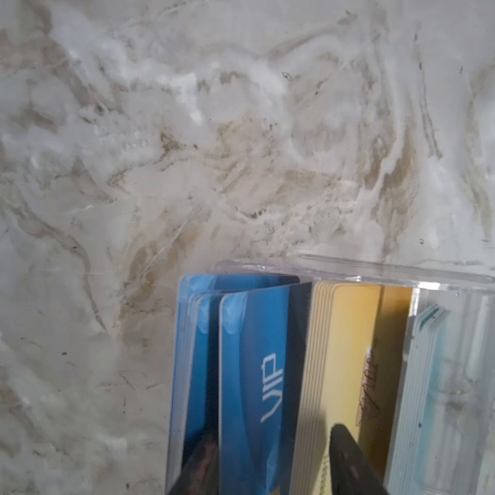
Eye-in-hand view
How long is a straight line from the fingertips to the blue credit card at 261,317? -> ~38 millimeters.
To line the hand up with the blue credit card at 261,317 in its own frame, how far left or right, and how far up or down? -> Left: 4 millimeters; up: 35 millimeters.
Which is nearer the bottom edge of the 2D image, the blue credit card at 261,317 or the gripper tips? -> The gripper tips.
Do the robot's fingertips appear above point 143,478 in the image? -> Yes.
